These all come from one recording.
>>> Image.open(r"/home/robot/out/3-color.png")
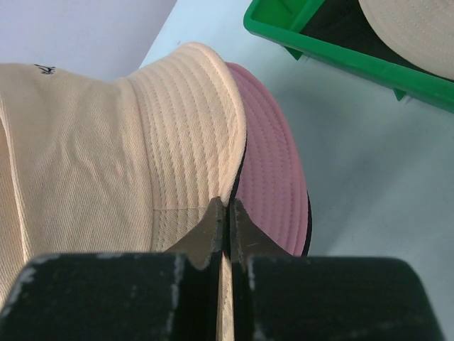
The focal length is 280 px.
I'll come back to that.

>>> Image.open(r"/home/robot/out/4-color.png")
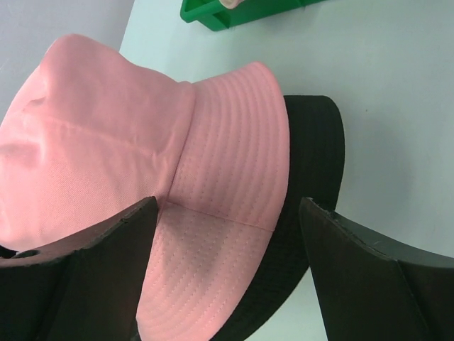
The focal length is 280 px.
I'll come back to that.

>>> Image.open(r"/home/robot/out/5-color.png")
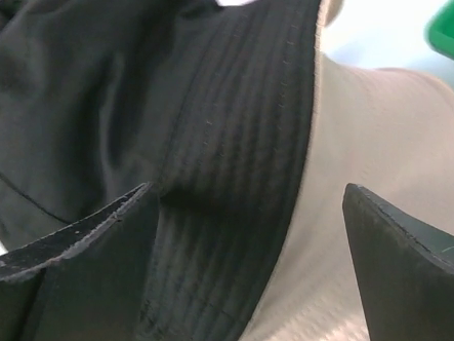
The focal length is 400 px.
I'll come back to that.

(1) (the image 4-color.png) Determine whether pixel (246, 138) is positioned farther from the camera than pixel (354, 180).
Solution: No.
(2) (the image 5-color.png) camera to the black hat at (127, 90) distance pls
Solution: In camera coordinates, the black hat at (127, 90) has a depth of 17.1 centimeters.
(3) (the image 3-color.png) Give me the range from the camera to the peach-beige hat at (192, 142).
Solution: The camera sees the peach-beige hat at (192, 142) at a depth of 16.7 centimeters.
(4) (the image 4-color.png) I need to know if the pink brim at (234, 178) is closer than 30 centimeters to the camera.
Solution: Yes.
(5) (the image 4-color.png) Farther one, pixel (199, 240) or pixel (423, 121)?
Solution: Of pixel (199, 240) and pixel (423, 121), the one with the larger depth is pixel (423, 121).
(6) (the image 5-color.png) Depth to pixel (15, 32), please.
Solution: The depth of pixel (15, 32) is 17.8 centimeters.
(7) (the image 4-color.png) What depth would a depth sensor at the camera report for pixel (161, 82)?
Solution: Pixel (161, 82) appears at a camera distance of 17.1 centimeters.
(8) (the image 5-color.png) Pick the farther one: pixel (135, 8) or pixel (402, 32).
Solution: Looking at pixel (135, 8) and pixel (402, 32), the one further back is pixel (402, 32).
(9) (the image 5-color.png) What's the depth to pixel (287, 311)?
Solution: The depth of pixel (287, 311) is 18.8 centimeters.
